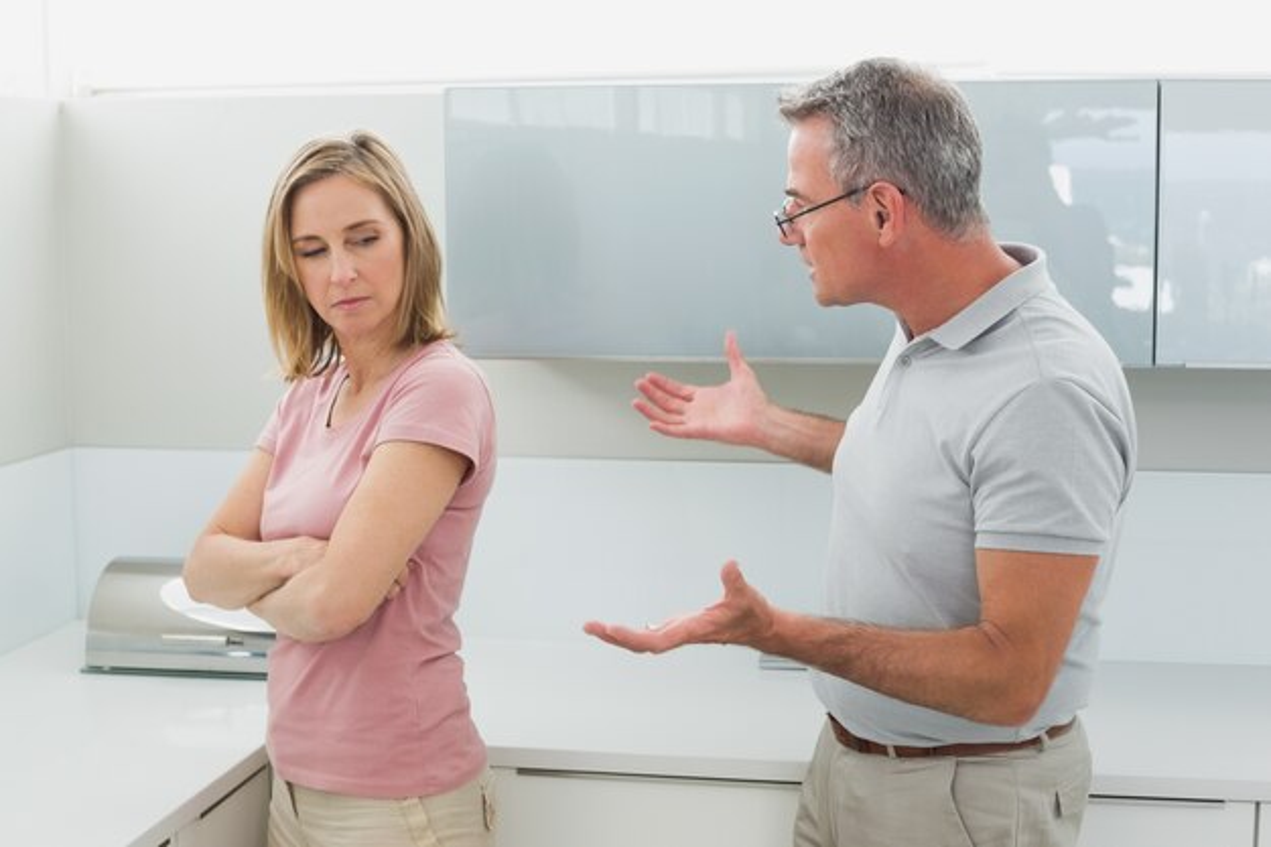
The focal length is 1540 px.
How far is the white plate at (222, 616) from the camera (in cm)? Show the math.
Edges: (166, 581), (273, 633)
Actual span ≈ 19.8 cm
Apparent span = √((273 - 166)² + (633 - 581)²) = 119 px
Depth = focal length · actual span / apparent span = 1540 · 19.8 / 119 = 256.2 cm
